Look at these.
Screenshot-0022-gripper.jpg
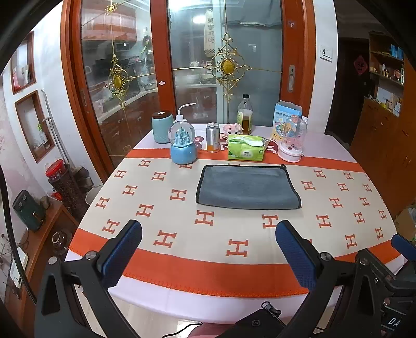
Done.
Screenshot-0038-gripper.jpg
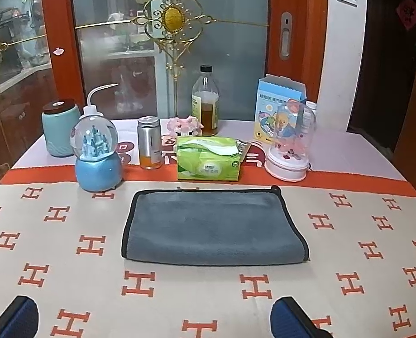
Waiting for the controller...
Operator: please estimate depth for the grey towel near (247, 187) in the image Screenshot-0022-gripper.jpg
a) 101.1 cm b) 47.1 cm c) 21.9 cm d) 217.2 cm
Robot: b
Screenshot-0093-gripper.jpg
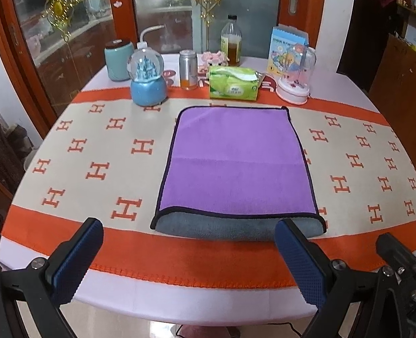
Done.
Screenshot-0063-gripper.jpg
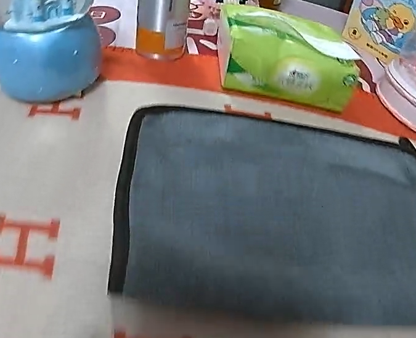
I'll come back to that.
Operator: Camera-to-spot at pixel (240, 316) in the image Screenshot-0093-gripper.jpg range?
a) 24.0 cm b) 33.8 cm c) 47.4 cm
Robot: a
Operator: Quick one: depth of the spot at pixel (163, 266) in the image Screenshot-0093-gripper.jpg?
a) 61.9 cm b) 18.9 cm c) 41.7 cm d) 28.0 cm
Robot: d
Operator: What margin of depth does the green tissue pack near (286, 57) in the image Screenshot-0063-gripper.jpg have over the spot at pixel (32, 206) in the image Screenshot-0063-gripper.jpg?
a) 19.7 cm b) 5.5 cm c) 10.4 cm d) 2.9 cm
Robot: c
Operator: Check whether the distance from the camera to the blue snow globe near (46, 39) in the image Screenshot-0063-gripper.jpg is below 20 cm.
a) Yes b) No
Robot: b
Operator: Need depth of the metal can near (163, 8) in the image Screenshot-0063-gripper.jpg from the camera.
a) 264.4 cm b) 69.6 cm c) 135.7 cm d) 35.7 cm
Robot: d
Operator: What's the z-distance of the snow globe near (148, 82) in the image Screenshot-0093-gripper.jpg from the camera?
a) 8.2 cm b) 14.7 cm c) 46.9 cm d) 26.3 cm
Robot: c
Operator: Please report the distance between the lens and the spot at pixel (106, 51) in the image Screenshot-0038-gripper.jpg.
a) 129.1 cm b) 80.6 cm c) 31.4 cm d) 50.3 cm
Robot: b
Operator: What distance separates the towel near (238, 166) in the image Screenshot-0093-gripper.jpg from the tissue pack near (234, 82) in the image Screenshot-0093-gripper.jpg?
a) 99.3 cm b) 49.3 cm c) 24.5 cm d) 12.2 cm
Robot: c
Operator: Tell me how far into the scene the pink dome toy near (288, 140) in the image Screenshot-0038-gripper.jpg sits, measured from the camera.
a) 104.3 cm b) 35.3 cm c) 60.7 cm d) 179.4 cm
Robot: c
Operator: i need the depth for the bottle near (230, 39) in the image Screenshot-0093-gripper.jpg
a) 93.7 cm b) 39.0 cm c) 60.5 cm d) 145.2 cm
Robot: c
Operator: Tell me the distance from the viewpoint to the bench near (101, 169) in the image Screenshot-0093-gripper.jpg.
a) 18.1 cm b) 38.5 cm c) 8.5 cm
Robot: b
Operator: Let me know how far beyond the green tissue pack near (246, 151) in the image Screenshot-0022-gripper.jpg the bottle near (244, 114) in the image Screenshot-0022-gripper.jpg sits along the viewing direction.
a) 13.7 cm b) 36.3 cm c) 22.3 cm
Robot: a
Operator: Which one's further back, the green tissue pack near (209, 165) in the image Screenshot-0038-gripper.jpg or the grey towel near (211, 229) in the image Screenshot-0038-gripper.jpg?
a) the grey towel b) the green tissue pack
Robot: b
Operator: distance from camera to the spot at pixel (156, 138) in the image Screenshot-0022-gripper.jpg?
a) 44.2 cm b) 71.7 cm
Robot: b
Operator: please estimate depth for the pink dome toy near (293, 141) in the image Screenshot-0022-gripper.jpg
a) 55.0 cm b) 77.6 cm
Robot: a
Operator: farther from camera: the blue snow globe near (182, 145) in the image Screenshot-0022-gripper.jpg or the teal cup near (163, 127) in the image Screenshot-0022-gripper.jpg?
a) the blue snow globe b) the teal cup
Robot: b
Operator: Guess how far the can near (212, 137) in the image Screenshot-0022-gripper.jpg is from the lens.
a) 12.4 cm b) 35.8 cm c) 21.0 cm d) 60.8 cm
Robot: d
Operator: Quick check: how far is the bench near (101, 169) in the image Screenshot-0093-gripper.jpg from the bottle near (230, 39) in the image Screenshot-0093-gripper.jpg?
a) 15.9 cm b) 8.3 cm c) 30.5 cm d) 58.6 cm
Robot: d
